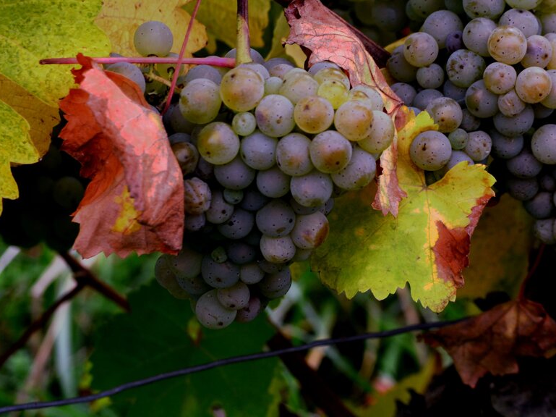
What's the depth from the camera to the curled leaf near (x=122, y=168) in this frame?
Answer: The estimated depth of the curled leaf near (x=122, y=168) from the camera is 36.9 cm.
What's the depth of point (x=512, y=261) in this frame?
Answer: The estimated depth of point (x=512, y=261) from the camera is 54.2 cm.
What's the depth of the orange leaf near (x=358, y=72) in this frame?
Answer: The estimated depth of the orange leaf near (x=358, y=72) from the camera is 41.9 cm.
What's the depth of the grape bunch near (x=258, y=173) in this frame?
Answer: The estimated depth of the grape bunch near (x=258, y=173) from the camera is 38.2 cm.
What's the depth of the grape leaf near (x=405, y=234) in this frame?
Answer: The estimated depth of the grape leaf near (x=405, y=234) from the camera is 42.9 cm.
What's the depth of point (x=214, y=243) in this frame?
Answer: The estimated depth of point (x=214, y=243) from the camera is 39.6 cm.
